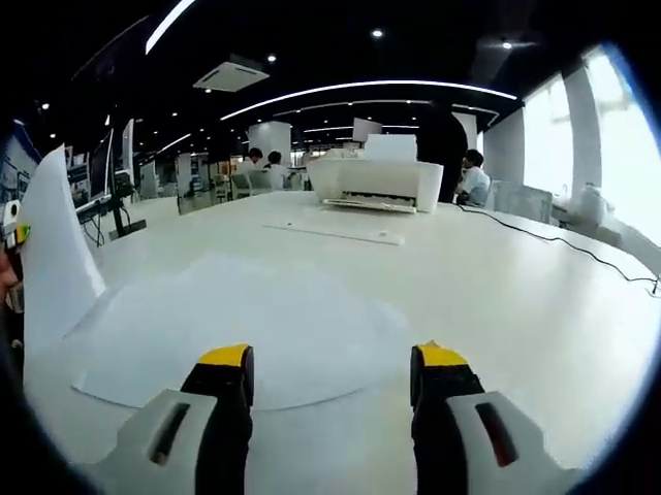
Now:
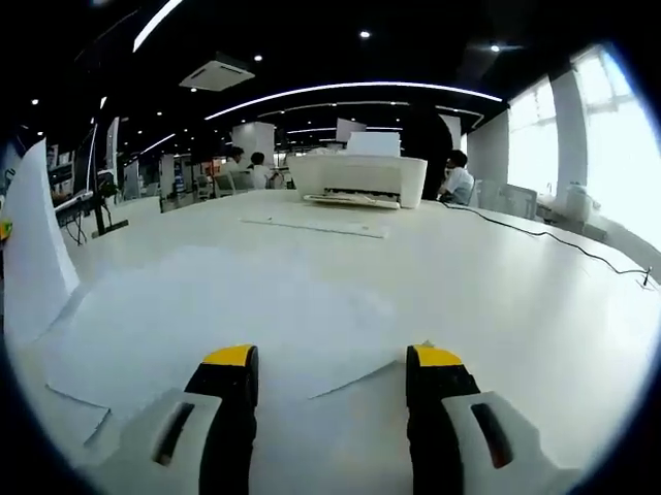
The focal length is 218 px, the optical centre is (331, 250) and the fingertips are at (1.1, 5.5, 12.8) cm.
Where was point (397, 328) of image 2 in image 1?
[409, 333]
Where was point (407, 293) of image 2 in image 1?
[421, 299]
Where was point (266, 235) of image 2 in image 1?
[282, 241]
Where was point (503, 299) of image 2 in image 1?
[513, 306]
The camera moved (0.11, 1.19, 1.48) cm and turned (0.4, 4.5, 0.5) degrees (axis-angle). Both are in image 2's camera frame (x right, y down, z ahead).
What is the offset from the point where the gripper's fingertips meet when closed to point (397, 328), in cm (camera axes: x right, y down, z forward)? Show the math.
Match in image 1: (409, 333)
Lens distortion: small
Without the rotation = (409, 333) rotated by (-0.4, -4.5, -0.5) degrees = (391, 332)
Parallax in x = 391 - 397 = -6 px, too small to triangulate
Depth by eye ≈ 14.1 cm
Right of the camera ≈ 4.6 cm
Down from the camera ≈ 5.5 cm
Offset = (right, down, depth) - fingertips = (4.6, 5.5, 14.1) - (1.1, 5.5, 12.8) = (3.5, 0.0, 1.3) cm
Between the fingers? maybe
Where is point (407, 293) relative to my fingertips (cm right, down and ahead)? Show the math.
Match in image 1: (421, 299)
Lens distortion: small
Without the rotation = (421, 299) rotated by (-0.4, -4.5, -0.5) degrees = (402, 298)
Parallax in x = 402 - 407 = -5 px, too small to triangulate
Depth by eye ≈ 18.4 cm
Right of the camera ≈ 6.8 cm
Down from the camera ≈ 3.8 cm
Offset = (right, down, depth) - fingertips = (6.8, 3.8, 18.4) - (1.1, 5.5, 12.8) = (5.7, -1.7, 5.6) cm
Between the fingers? no
